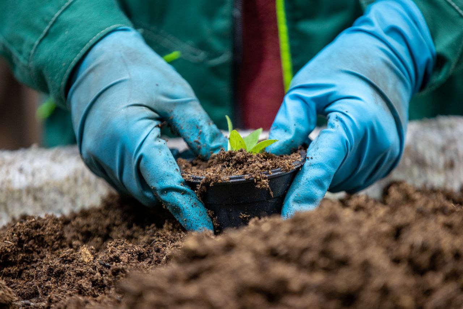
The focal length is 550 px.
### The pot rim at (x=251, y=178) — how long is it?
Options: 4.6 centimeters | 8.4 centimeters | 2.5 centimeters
8.4 centimeters

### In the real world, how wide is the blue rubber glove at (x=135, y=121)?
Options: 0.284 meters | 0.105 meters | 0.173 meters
0.105 meters

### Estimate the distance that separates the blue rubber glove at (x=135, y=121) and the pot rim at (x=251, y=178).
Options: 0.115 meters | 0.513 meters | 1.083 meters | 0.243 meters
0.115 meters

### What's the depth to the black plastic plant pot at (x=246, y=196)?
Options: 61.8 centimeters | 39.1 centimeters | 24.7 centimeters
39.1 centimeters

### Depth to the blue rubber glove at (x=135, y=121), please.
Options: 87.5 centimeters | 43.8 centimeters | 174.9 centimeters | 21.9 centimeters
43.8 centimeters

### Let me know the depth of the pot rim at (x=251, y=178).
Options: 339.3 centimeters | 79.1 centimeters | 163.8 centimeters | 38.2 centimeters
38.2 centimeters

